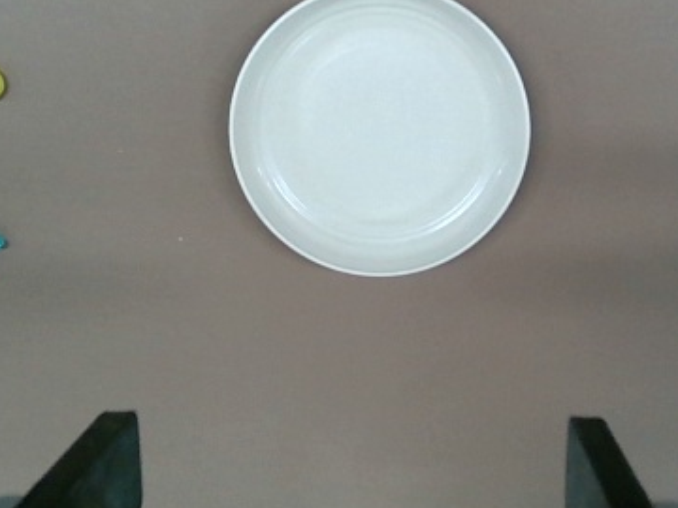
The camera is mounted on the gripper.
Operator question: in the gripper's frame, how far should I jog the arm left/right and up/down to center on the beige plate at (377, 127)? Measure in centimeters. 0.7 to the left / 4.9 up
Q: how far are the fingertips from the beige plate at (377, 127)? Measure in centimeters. 34.6
